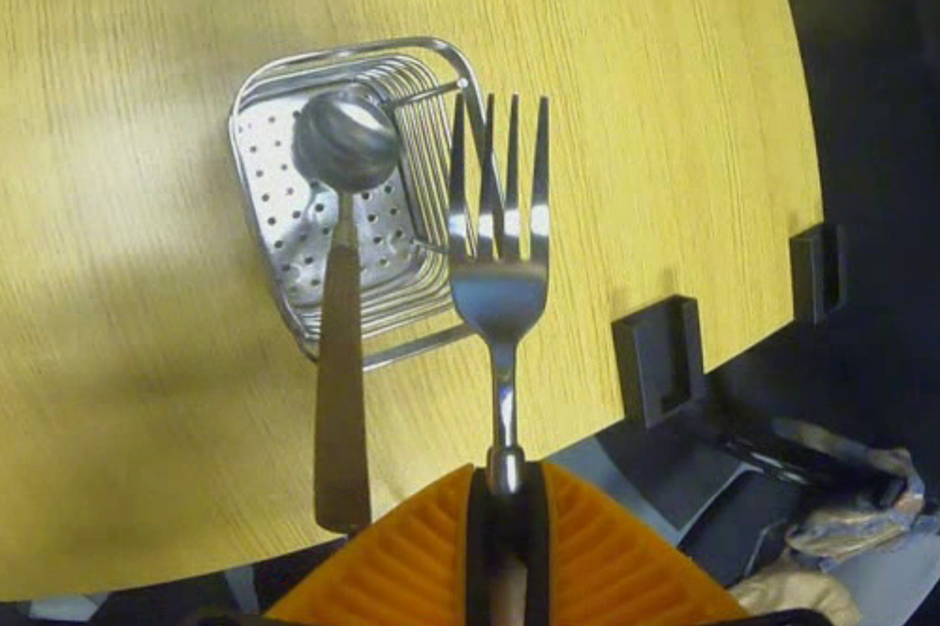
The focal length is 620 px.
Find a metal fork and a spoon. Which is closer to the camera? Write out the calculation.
Metal fork: pixel (510, 314), depth ≈ 14.5 cm
Spoon: pixel (343, 140), depth ≈ 25.3 cm
Depths: 14.5 < 25.3
Closer to the camera: metal fork
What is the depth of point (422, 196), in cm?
28.4
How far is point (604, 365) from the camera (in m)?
0.368
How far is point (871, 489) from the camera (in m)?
0.929
